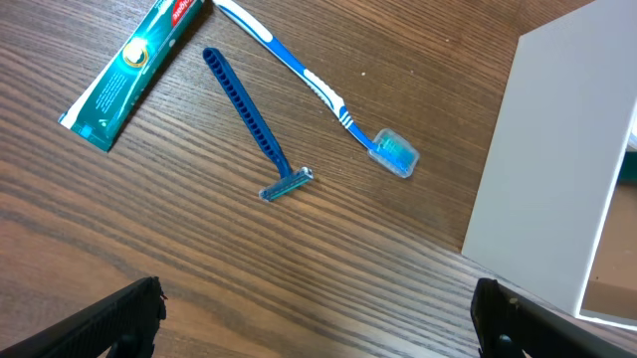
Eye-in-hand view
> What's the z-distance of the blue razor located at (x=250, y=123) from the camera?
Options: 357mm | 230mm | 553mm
230mm
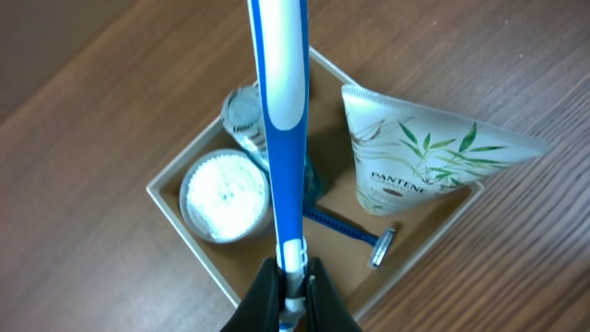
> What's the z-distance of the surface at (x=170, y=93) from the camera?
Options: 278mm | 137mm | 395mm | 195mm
395mm
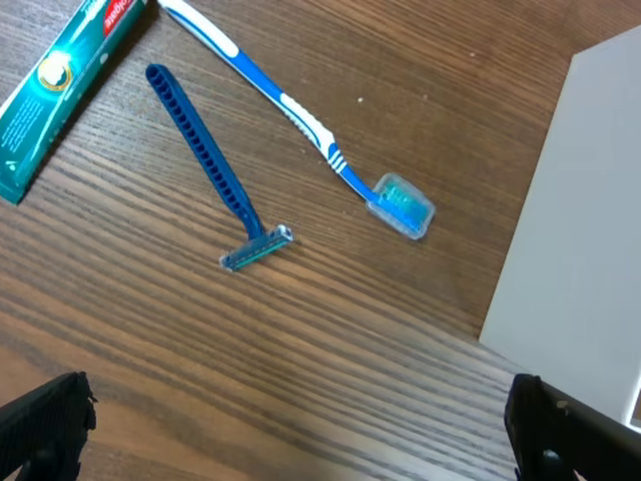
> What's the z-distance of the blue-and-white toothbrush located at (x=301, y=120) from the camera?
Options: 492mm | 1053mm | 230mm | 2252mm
230mm
